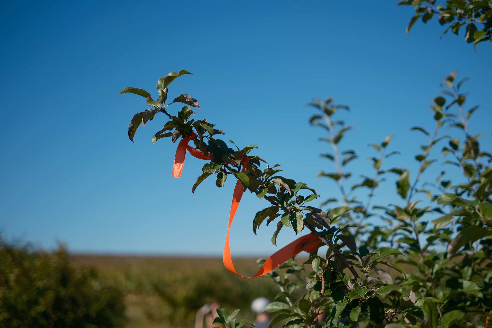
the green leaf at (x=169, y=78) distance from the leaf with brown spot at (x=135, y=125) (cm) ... 10.3
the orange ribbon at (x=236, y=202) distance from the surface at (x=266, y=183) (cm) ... 6.7
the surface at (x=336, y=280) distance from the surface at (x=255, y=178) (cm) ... 23.9
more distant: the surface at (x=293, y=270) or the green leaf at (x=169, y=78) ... surface at (x=293, y=270)
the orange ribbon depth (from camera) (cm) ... 78.4
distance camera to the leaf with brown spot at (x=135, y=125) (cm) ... 73.4
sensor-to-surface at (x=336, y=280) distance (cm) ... 76.5
